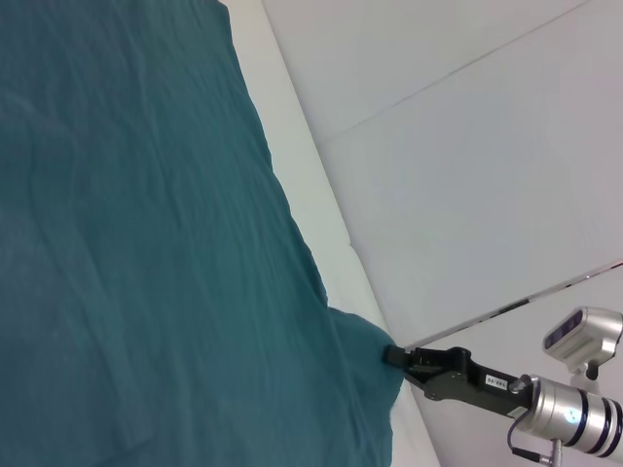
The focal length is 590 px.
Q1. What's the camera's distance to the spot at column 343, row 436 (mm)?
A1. 481 millimeters

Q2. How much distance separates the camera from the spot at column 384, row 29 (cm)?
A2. 101.1 centimeters

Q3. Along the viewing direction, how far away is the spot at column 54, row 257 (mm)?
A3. 271 millimeters

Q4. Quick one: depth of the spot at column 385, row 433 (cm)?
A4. 58.1 centimeters

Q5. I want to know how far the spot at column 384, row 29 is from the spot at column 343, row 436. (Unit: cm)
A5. 74.5 centimeters

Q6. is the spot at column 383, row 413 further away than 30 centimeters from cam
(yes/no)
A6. yes

